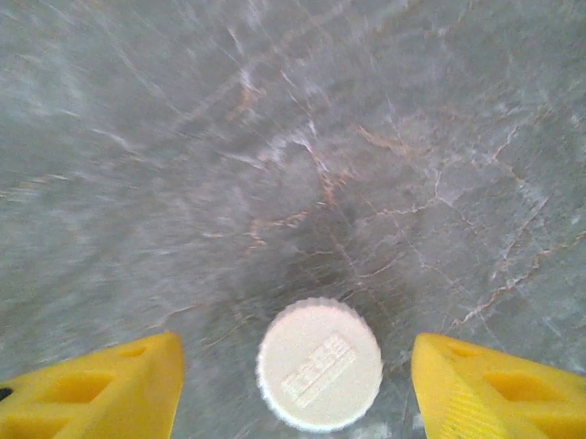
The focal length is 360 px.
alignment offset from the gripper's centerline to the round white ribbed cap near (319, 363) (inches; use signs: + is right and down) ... [0.3, 0.8]
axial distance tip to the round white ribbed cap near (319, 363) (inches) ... 0.6
